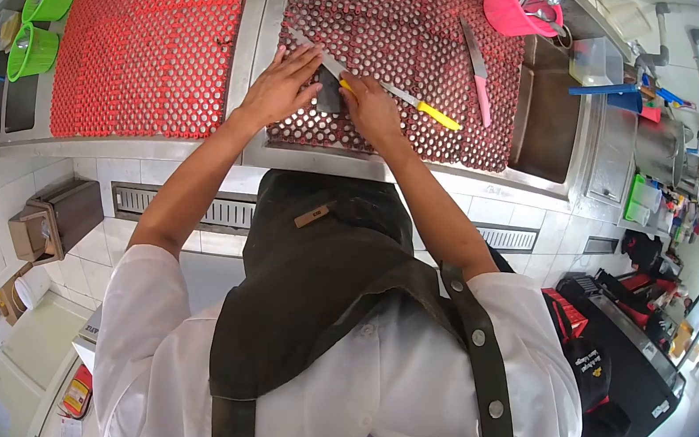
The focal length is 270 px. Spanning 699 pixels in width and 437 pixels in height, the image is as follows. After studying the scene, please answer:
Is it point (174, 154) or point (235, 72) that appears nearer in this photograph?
point (235, 72)

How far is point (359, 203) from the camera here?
524mm

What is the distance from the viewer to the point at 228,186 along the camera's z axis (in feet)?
4.397

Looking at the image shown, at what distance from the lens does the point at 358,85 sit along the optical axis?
1.339ft

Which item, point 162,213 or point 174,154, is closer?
point 162,213

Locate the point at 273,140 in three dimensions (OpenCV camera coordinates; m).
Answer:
(-0.148, -0.152, 0.502)

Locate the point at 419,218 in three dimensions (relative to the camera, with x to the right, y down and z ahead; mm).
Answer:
(107, 0, 405)

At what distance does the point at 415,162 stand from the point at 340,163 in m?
0.177

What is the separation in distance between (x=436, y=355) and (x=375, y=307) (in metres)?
0.071

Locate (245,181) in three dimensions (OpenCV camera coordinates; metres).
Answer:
(-0.550, -0.196, 1.363)

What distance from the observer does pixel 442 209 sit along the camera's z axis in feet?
1.265

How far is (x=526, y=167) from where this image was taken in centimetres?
82.5

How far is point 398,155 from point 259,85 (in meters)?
0.258

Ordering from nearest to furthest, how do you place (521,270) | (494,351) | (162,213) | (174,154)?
(494,351), (162,213), (174,154), (521,270)

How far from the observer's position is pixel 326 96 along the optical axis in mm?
469

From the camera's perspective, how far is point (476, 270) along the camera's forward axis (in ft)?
1.207

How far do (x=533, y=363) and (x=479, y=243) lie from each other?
0.237 m

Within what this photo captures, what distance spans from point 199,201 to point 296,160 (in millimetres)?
223

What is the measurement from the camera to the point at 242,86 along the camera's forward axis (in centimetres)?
44.5

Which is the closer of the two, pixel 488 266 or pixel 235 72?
pixel 488 266

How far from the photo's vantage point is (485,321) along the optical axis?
0.637 feet

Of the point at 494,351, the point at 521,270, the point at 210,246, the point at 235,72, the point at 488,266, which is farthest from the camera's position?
the point at 521,270

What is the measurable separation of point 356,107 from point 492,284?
0.340 meters
